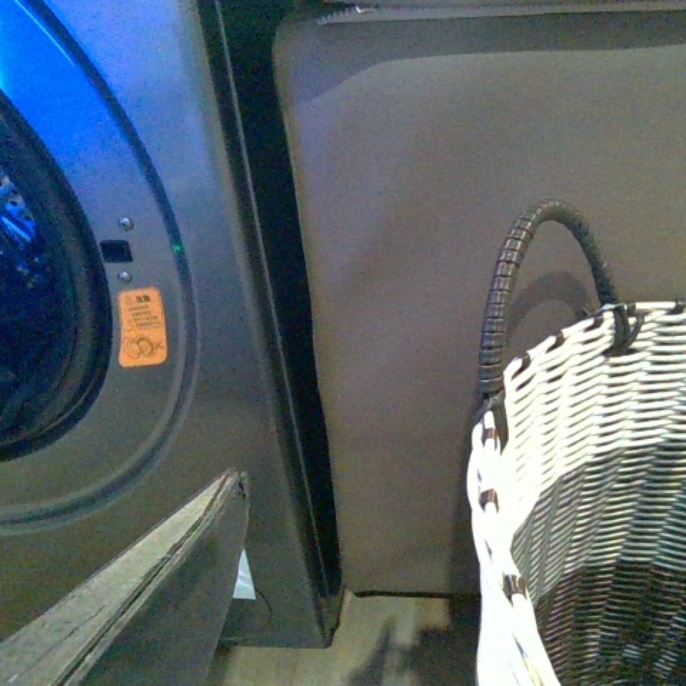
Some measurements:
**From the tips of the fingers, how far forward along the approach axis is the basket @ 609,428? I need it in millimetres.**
244 millimetres

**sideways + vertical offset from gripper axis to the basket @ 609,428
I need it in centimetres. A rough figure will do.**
Right 12 centimetres, then down 18 centimetres

